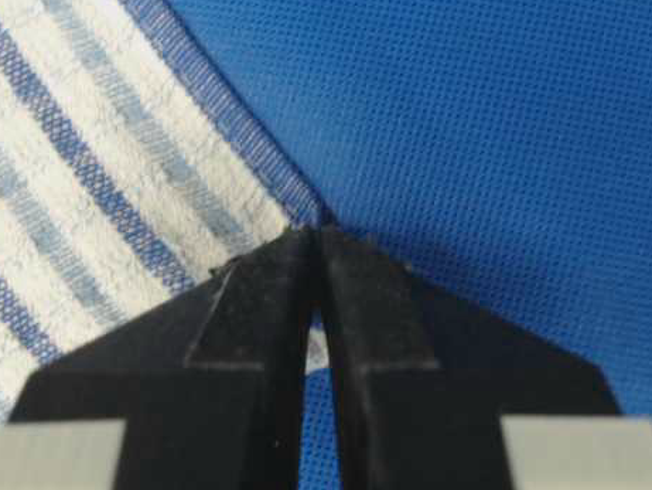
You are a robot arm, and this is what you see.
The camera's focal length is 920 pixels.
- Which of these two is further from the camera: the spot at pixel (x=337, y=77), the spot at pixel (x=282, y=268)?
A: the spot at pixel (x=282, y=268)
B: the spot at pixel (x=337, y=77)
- B: the spot at pixel (x=337, y=77)
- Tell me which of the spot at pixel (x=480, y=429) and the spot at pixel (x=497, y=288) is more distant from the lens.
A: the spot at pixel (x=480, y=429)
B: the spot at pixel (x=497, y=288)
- B: the spot at pixel (x=497, y=288)
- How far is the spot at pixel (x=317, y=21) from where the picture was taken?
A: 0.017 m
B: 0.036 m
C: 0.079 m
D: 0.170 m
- D: 0.170 m
